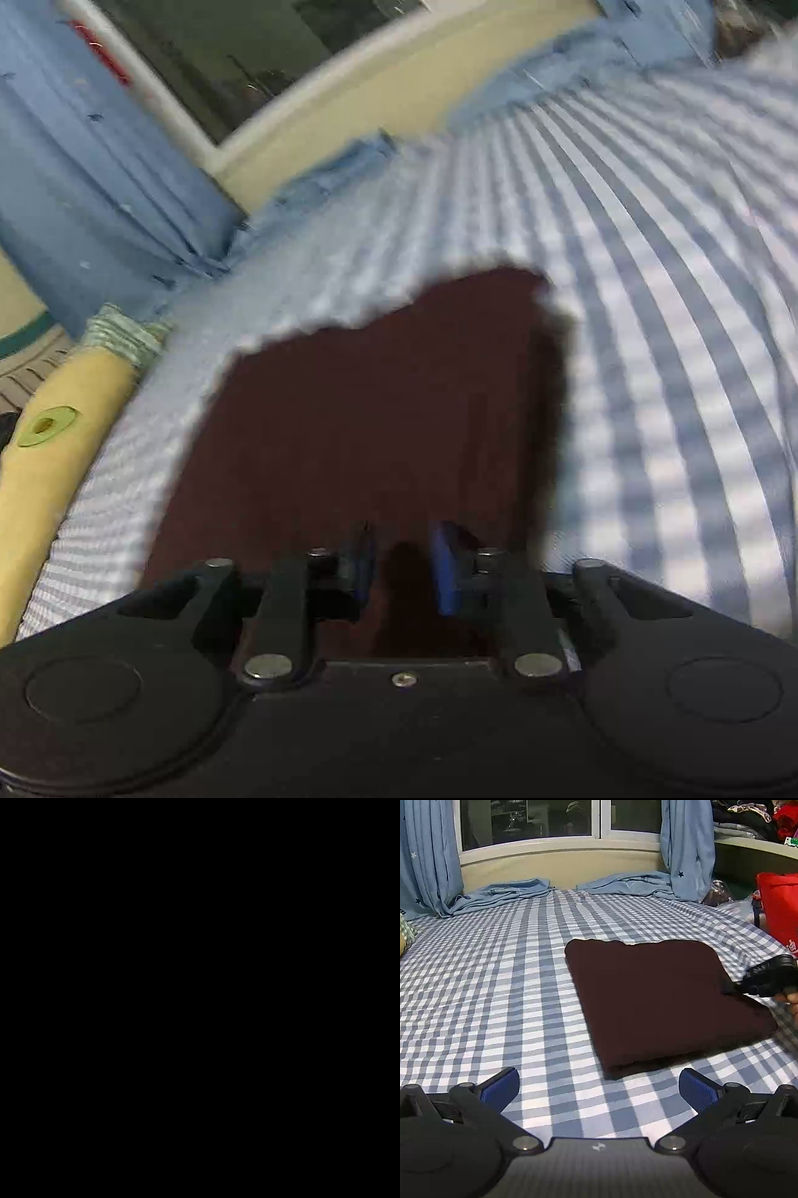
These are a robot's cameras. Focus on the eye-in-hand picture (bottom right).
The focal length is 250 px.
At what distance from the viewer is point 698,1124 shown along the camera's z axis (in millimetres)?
67

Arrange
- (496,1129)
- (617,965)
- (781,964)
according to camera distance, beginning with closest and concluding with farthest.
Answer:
(496,1129) → (781,964) → (617,965)

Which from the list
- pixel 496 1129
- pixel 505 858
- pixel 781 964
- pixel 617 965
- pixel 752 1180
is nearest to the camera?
pixel 752 1180

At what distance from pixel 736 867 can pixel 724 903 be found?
41.2 cm

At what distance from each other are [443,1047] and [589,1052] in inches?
9.42

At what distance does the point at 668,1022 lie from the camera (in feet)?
1.184

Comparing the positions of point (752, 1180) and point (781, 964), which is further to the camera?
point (781, 964)

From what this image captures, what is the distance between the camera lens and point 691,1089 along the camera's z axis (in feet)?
0.379

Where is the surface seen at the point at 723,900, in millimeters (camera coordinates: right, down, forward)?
(640, -515, 1111)

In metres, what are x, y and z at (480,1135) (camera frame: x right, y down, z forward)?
(-0.034, 0.038, 0.058)

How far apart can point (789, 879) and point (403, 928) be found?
132.0cm

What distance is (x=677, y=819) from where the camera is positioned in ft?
3.378

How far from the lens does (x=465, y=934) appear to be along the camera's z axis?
778mm

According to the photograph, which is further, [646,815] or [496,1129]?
[646,815]

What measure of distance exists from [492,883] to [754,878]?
1.469 meters

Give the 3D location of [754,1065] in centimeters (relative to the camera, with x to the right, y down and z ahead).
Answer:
(22.8, 9.5, 30.8)

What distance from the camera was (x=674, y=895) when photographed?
1160 millimetres

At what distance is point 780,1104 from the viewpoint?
6.8 centimetres

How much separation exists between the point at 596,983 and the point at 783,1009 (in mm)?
386

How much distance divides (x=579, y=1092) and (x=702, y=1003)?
25.2 centimetres

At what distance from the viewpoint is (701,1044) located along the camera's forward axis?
0.328 metres

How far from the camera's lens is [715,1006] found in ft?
1.291

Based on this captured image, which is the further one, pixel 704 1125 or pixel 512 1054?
pixel 512 1054
